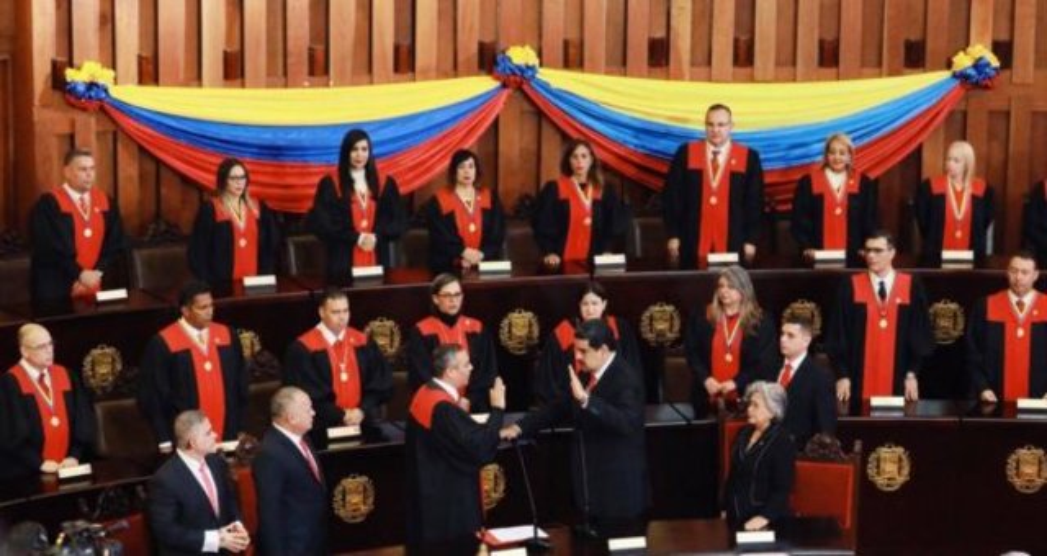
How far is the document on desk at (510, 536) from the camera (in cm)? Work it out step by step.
Endpoints: (480, 539), (546, 531)
Actual span ≈ 24.1 cm
Span in pixels = sqrt((546 - 480)^2 + (539 - 531)^2) = 66 px
Focal length ≈ 4000 px
Distance = focal length * actual span / span in pixels = 4000 * 24.1 / 66 = 1460.6 cm
